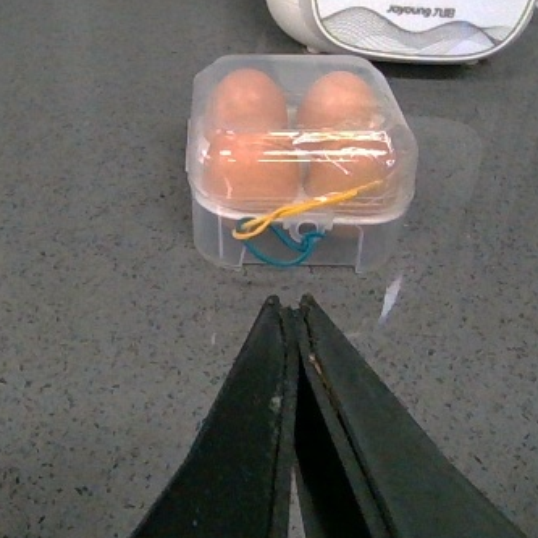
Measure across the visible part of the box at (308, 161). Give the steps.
Actual size ≈ 10.0 cm
Edge pixels: (186, 157), (415, 165)
Size in the image = √((415 - 186)² + (165 - 157)²) = 229 px
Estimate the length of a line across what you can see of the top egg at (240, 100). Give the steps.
Actual size ≈ 3.7 cm
Edge pixels: (210, 100), (285, 100)
Size in the image = 285 - 210 = 75 px
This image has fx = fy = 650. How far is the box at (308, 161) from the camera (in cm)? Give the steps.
Depth = focal length · actual size / size in the image = 650 · 10.0 / 229 = 28.4 cm
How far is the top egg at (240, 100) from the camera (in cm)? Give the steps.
Depth = focal length · actual size / size in the image = 650 · 3.7 / 75 = 32.1 cm
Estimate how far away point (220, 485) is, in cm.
6.2
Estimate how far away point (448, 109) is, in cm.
44.2
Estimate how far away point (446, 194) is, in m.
0.356
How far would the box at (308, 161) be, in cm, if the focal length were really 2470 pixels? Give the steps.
Depth = focal length · actual size / size in the image = 2470 · 10.0 / 229 = 107.9 cm
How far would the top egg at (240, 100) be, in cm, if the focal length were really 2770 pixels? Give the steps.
Depth = focal length · actual size / size in the image = 2770 · 3.7 / 75 = 136.7 cm
